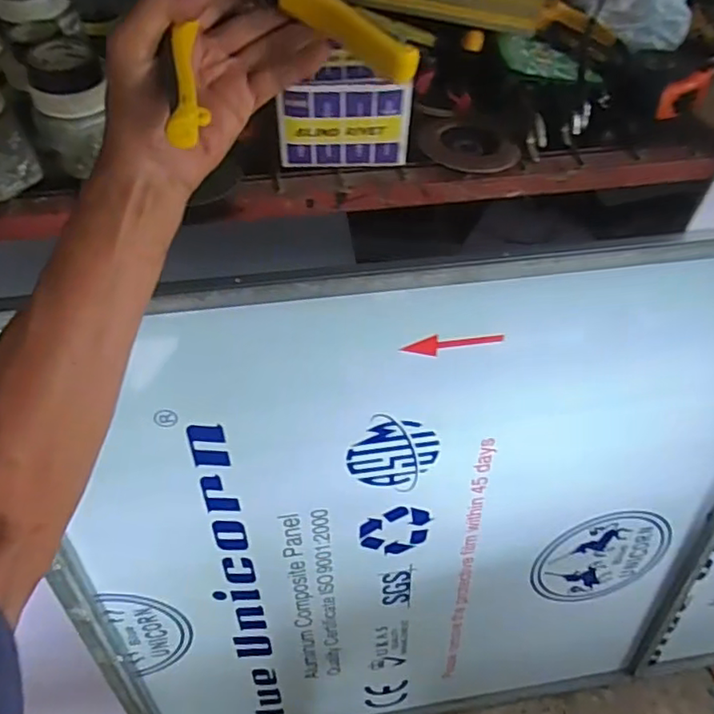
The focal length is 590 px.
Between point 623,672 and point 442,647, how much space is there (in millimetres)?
458

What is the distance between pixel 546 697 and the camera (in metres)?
1.259

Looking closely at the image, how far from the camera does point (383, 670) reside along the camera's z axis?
3.652 ft

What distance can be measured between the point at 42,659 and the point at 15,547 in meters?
1.073

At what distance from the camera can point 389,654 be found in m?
1.079

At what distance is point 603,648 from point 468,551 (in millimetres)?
555

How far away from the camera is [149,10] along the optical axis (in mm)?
321

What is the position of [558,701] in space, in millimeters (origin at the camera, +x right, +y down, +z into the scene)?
(429, 734, 1258)

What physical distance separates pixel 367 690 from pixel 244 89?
1.137m

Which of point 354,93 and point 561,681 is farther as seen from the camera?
point 561,681

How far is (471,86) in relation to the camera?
55.9cm

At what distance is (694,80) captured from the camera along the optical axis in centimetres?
56.7

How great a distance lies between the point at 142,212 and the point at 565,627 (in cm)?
122.7

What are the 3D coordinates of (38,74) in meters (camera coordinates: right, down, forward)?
(-0.253, -0.224, 0.469)

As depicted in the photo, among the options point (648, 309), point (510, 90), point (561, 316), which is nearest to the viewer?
point (510, 90)

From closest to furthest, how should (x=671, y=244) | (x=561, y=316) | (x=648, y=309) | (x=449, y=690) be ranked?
(x=671, y=244), (x=648, y=309), (x=561, y=316), (x=449, y=690)

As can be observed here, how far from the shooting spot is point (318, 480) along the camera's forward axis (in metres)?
1.149

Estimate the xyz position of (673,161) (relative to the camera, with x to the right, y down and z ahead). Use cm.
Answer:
(30.0, -18.5, 55.9)

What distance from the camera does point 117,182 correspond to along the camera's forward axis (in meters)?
0.349

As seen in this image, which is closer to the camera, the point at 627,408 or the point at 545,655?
the point at 627,408

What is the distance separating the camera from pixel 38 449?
0.323 metres

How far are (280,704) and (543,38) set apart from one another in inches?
46.39

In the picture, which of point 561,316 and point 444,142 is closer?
point 444,142
